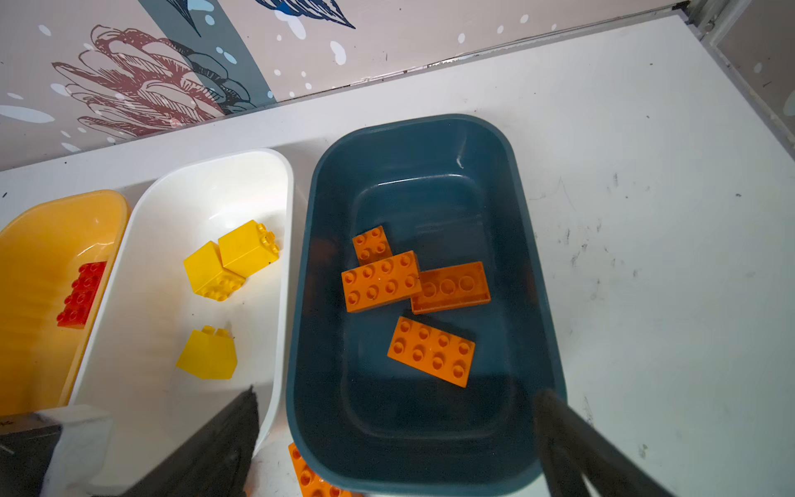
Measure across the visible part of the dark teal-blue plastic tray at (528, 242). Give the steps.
Real size ≈ 16.4 cm
Edges: (296, 300), (550, 308)
Size in the image = √((550 − 296)² + (308 − 300)²) = 254 px
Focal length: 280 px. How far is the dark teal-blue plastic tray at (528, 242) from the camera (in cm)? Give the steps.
Distance from the camera = focal length × real size / size in the image = 280 × 16.4 / 254 = 18.1 cm
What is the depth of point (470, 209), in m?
0.268
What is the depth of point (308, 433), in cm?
17.0
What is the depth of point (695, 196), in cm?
23.9
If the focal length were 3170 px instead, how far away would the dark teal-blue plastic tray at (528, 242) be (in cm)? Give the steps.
Distance from the camera = focal length × real size / size in the image = 3170 × 16.4 / 254 = 204.7 cm
